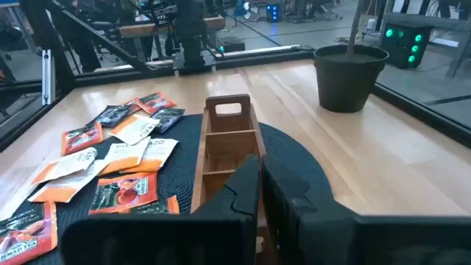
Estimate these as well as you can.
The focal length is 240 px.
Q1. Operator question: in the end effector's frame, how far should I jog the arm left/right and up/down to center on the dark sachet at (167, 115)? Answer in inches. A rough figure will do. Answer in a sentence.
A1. It's 6 inches left and 3 inches down in the gripper's frame.

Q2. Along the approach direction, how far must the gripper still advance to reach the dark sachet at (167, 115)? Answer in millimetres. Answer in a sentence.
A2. To be level with the dark sachet at (167, 115), the gripper must still advance 358 millimetres.

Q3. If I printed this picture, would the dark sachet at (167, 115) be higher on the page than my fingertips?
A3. Yes.

